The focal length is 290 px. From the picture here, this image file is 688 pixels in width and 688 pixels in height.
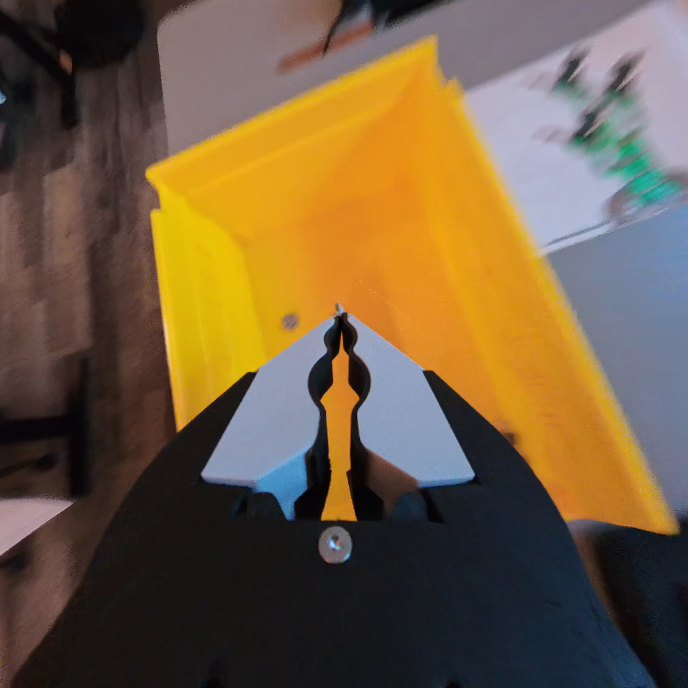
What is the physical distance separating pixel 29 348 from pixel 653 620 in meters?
1.98

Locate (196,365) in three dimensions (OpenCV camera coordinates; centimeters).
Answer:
(-9.8, 1.4, 19.2)

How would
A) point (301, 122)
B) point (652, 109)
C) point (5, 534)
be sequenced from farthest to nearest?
point (5, 534), point (652, 109), point (301, 122)

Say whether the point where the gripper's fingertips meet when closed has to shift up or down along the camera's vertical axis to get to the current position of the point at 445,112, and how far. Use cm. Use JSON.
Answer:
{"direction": "up", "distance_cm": 12.9}

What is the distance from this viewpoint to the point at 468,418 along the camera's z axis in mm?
79

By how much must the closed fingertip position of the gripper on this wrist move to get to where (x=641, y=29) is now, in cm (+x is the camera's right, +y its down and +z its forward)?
(25.7, -25.6, 9.6)

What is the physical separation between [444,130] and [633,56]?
0.725ft

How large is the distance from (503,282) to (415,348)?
0.294ft

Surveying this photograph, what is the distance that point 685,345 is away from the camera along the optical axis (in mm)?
205

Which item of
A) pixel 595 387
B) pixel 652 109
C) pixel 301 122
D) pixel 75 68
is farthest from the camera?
pixel 75 68

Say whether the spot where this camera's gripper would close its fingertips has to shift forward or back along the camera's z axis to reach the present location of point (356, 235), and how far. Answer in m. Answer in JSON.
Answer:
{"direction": "forward", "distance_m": 0.121}

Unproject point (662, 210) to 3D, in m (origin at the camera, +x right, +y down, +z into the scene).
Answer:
(0.246, -0.103, 0.223)

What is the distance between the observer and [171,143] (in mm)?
351

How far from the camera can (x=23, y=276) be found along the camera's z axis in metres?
1.40

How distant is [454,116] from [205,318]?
208mm

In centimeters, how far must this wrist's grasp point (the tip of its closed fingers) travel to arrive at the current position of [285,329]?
13.2

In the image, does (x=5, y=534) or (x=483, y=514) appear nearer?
(x=483, y=514)

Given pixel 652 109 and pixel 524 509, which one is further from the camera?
pixel 652 109

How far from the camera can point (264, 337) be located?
0.908 ft

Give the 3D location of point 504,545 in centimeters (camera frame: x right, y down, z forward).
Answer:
(3.0, 3.7, 5.3)

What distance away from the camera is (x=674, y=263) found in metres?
0.22

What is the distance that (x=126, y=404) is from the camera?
1155 millimetres

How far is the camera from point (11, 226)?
4.840 ft

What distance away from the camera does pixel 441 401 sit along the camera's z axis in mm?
84

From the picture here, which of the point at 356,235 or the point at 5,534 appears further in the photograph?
the point at 5,534

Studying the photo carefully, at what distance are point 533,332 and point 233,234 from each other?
0.27 metres

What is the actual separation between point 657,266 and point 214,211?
1.167ft
